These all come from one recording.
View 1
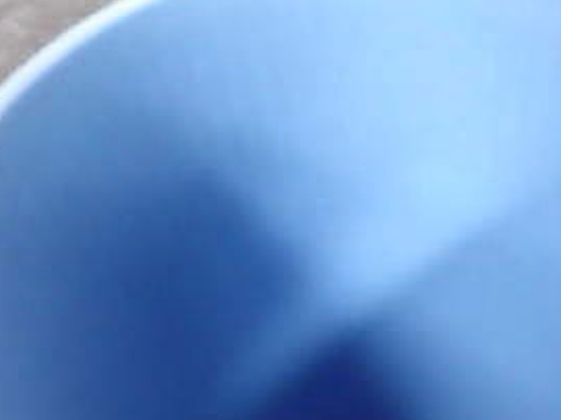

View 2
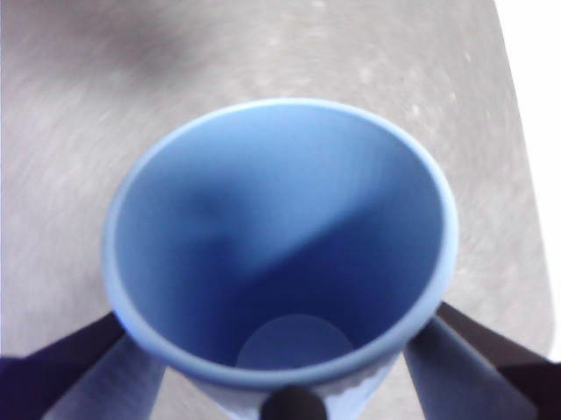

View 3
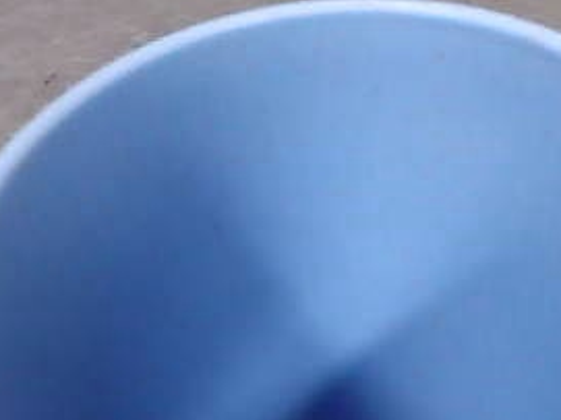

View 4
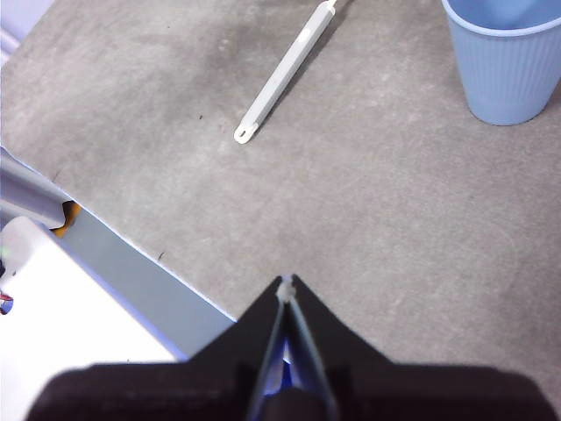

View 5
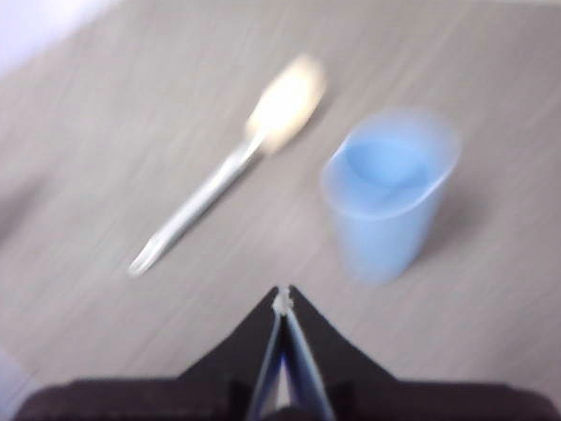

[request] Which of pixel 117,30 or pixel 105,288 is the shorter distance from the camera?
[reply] pixel 105,288
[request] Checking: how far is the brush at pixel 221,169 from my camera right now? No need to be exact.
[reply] roughly 47 cm
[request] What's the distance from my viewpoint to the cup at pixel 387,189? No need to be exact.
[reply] roughly 38 cm
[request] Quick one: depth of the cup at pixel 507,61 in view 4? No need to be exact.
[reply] roughly 23 cm
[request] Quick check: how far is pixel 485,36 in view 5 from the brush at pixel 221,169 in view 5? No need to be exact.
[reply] roughly 41 cm
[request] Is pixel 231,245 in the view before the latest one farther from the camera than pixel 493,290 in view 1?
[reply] yep
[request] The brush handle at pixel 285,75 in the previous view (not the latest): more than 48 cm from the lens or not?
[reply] nope
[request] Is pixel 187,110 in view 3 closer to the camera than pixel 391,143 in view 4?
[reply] yep
